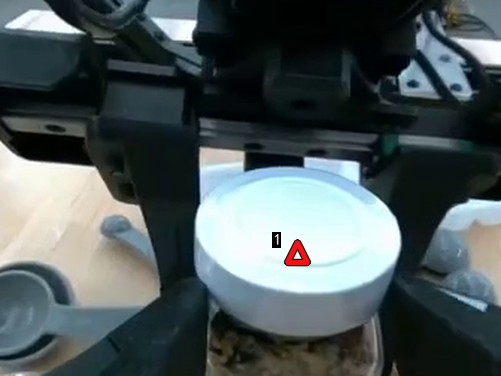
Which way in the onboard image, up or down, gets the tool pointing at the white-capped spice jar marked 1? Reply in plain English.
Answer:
Go up to aim at the white-capped spice jar marked 1.
